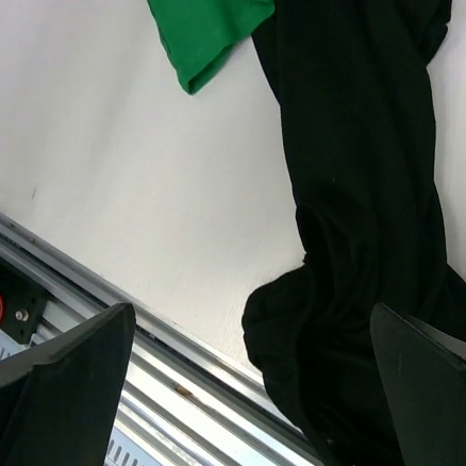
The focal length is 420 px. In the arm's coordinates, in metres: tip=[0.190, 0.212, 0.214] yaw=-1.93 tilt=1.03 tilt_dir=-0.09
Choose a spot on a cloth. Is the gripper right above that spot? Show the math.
Cloth: pixel (343, 61)
Spot straight below the gripper: (346, 306)
Error right in the image ~ 0.002 m
Error up in the image ~ 0.189 m
Image right, in the arm's axes = (cos(yaw), sin(yaw)) = (cos(-1.93), sin(-1.93)) = (-0.352, -0.936)
Image up, in the arm's axes = (-sin(yaw), cos(yaw)) = (0.936, -0.352)
Move = error right * image right + error up * image up = 0.002 * (-0.352, -0.936) + 0.189 * (0.936, -0.352) = (0.176, -0.068) m
Goal = tip + move = (0.190, 0.212) + (0.176, -0.068) = (0.366, 0.144) m
Length of the move = sqrt(0.176**2 + (-0.068)**2) = 0.189 m
Lined up (within 0.02 m)? 0.189 >= 0.02, so no
